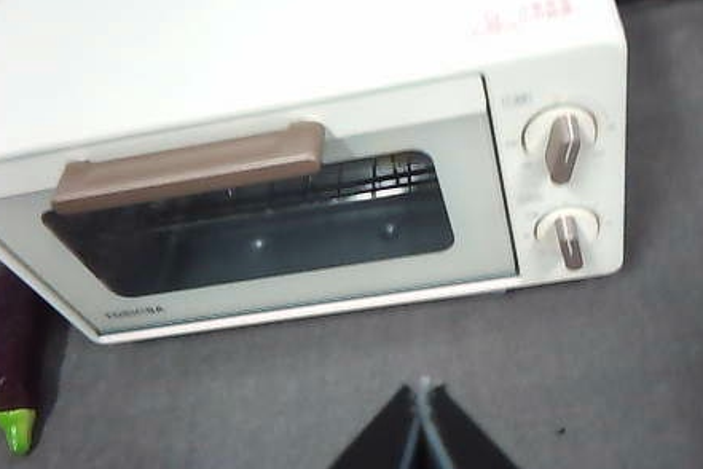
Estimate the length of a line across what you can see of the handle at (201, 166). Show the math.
True size: about 13.4 cm
Edges: (54, 193), (322, 145)
Size in the image = sqrt((322 - 54)^2 + (193 - 145)^2) = 272 px
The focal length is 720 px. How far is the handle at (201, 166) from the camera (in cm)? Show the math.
Depth = focal length * true size / size in the image = 720 * 13.4 / 272 = 35.5 cm
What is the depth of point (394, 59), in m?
0.337
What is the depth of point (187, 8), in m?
0.399
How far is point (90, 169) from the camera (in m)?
0.355
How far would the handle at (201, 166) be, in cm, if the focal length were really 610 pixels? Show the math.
Depth = focal length * true size / size in the image = 610 * 13.4 / 272 = 30.1 cm
